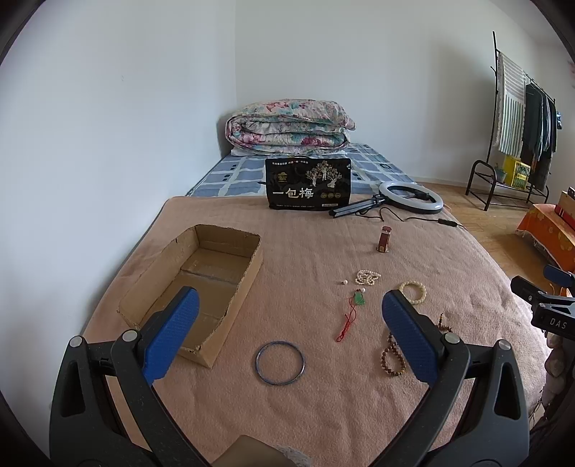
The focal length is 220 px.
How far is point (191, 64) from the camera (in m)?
0.68
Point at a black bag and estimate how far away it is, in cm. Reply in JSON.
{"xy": [308, 184], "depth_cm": 59.9}
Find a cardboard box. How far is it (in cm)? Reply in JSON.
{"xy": [214, 260], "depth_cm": 43.9}
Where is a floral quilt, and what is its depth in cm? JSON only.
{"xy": [286, 125], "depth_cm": 115.5}
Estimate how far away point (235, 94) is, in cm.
141.7
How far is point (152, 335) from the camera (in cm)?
6.7
